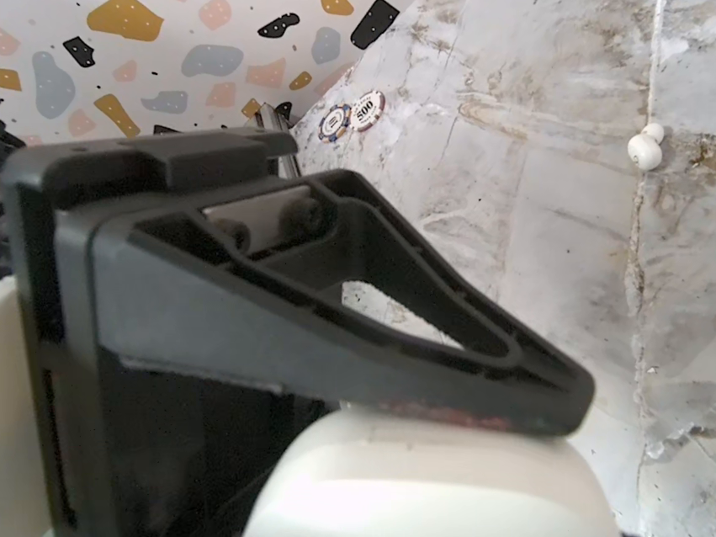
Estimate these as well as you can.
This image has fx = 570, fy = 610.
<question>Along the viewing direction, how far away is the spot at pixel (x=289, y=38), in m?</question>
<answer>0.60 m</answer>
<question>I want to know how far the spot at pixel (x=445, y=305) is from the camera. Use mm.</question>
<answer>115 mm</answer>
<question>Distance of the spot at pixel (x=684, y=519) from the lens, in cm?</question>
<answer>24 cm</answer>
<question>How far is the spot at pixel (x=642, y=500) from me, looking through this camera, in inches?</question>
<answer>10 in</answer>
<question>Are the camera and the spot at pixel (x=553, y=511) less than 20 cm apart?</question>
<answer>yes</answer>
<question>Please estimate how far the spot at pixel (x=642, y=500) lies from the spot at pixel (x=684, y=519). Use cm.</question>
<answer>2 cm</answer>
